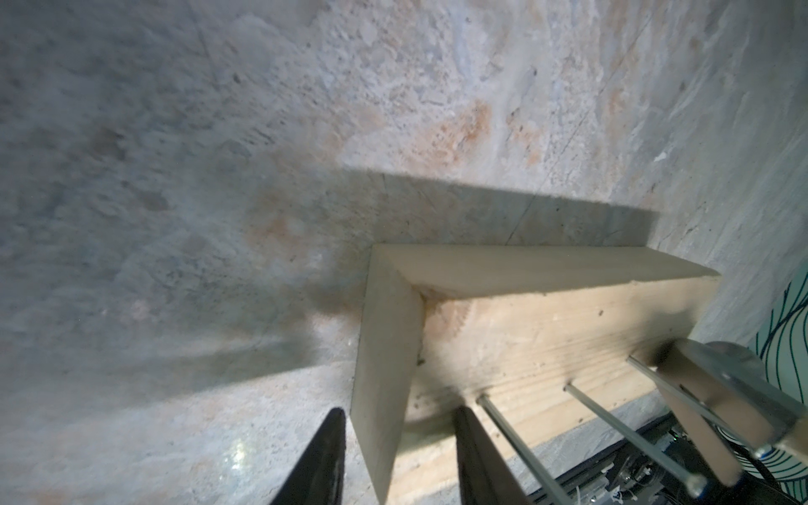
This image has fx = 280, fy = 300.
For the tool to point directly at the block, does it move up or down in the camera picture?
Up
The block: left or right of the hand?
Right
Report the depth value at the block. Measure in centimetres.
8.4 centimetres
